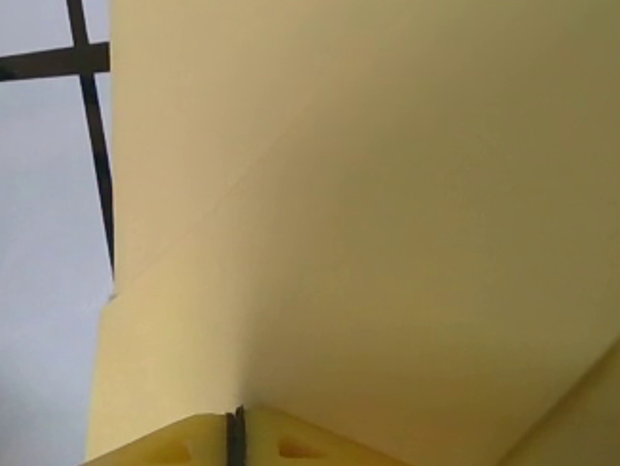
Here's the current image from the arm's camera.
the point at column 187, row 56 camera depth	8.5 cm
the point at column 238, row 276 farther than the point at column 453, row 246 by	2.1 cm
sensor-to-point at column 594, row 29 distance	5.5 cm
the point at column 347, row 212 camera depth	7.6 cm
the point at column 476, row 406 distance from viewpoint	7.2 cm
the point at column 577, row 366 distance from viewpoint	6.4 cm
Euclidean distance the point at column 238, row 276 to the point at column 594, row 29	4.9 cm
